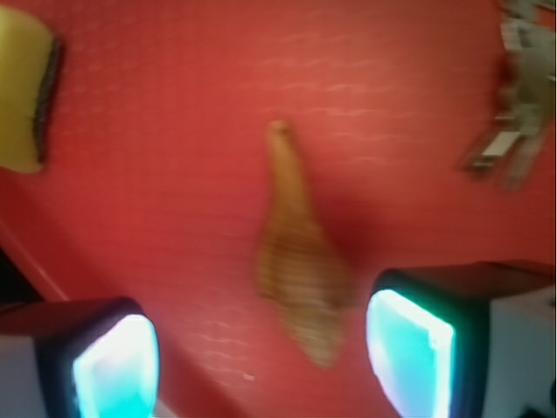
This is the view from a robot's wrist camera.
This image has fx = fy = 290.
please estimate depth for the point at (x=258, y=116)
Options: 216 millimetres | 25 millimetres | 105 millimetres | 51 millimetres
105 millimetres
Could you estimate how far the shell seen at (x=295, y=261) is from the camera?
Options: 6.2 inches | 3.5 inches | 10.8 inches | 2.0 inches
3.5 inches
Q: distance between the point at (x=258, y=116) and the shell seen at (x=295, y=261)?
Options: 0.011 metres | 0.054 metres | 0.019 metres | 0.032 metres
0.054 metres
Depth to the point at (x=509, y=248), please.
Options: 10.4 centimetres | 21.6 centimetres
10.4 centimetres
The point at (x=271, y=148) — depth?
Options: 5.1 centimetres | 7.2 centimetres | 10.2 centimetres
10.2 centimetres
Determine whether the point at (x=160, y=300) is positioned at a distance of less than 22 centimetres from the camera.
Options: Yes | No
Yes
